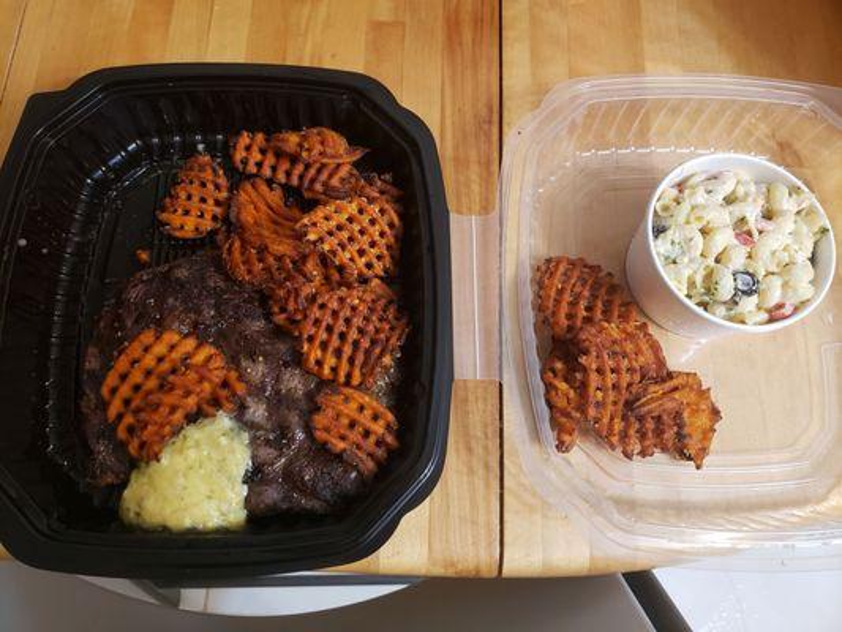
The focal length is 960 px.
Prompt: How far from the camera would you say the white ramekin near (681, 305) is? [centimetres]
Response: 46.7 centimetres

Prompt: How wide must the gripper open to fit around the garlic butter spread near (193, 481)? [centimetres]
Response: 6.7 centimetres

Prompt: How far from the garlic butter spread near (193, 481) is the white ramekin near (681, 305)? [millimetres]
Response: 247 millimetres

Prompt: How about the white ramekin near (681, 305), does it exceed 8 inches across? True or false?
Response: false

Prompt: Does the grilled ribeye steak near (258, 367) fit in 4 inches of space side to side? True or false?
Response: false

